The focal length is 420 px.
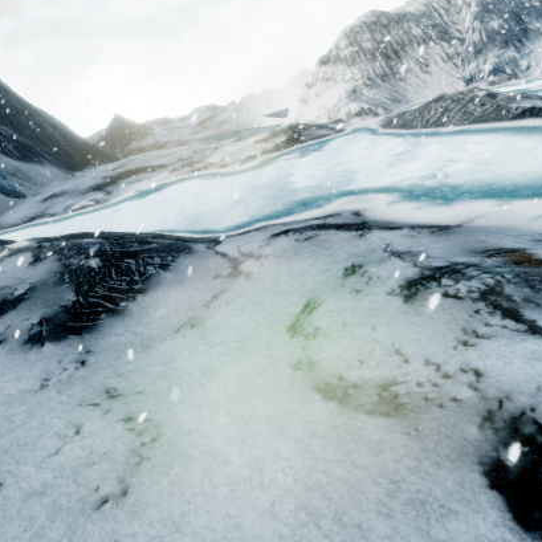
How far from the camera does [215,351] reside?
435 centimetres

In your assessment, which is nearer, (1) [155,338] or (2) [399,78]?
(1) [155,338]

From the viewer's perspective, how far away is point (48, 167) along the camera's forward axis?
81.7ft

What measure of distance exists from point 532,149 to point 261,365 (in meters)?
9.09

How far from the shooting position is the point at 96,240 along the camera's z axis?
7.05 metres

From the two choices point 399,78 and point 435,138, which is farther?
point 399,78

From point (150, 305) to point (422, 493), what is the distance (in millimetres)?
4242

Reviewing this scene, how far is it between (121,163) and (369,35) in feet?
54.1

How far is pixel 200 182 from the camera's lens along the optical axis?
15.6m

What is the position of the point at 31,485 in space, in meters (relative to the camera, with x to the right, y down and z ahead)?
(-1.76, 1.55, 3.12)

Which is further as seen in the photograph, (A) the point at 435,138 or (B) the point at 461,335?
(A) the point at 435,138

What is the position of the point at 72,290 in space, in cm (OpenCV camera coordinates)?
(-290, 28, 598)

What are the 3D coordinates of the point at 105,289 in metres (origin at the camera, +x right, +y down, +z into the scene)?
(-2.43, 0.26, 6.05)

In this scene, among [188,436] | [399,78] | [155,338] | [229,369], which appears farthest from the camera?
[399,78]

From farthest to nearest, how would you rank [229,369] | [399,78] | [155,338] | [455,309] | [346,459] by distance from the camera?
1. [399,78]
2. [155,338]
3. [229,369]
4. [455,309]
5. [346,459]

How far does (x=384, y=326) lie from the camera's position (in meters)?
3.84

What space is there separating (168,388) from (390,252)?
3031 mm

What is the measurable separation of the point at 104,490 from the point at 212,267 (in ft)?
12.9

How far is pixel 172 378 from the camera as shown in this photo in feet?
13.4

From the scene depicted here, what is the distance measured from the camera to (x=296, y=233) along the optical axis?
6.61m

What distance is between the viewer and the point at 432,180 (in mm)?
9439

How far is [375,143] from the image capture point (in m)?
14.8

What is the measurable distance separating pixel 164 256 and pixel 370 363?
4.44 m
